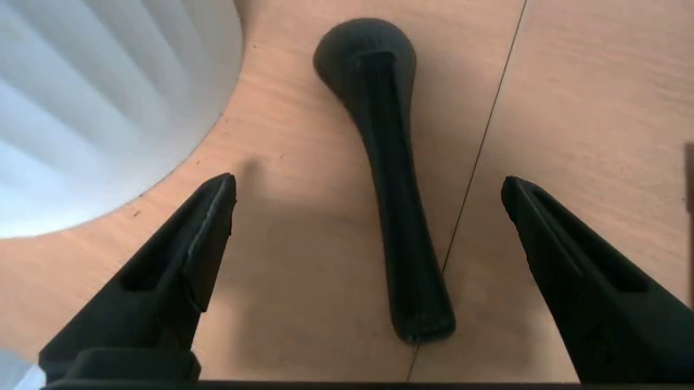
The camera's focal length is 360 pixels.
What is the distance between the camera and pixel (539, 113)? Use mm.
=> 177 millimeters
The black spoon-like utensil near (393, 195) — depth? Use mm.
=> 137 millimeters
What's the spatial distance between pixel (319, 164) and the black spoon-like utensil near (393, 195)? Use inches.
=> 1.6 inches
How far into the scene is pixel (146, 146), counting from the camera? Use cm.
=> 13.2 centimeters
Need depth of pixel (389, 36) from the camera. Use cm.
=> 16.1 centimeters
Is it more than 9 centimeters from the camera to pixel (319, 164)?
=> yes
